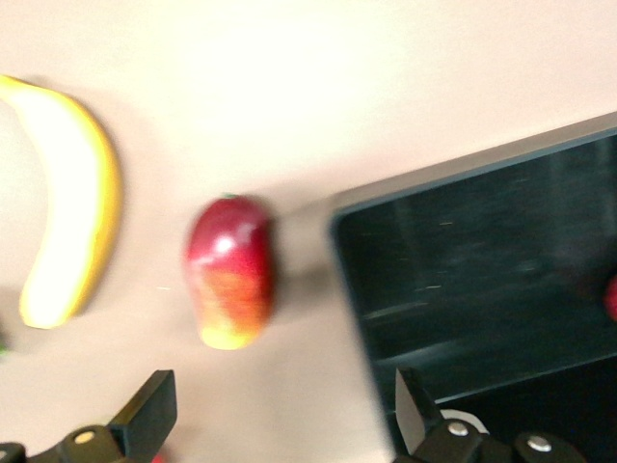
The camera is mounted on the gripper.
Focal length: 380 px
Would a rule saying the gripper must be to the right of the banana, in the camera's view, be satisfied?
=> yes
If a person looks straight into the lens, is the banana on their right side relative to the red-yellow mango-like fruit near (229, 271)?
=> yes
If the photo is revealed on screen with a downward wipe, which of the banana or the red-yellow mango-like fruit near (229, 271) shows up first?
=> the banana
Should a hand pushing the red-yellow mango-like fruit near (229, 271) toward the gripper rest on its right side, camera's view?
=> no
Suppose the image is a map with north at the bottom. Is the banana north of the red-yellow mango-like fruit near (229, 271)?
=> no
